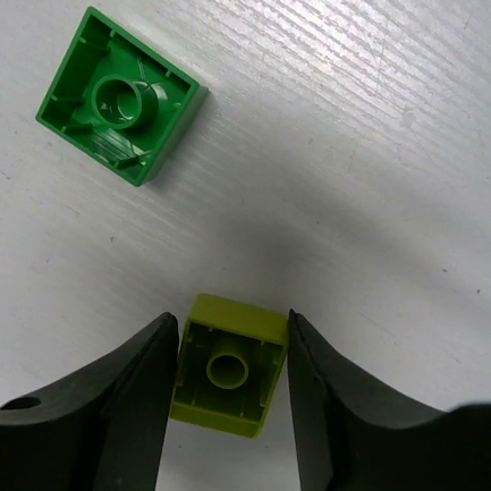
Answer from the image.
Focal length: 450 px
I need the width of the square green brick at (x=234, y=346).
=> Approx. 1.2 inches.
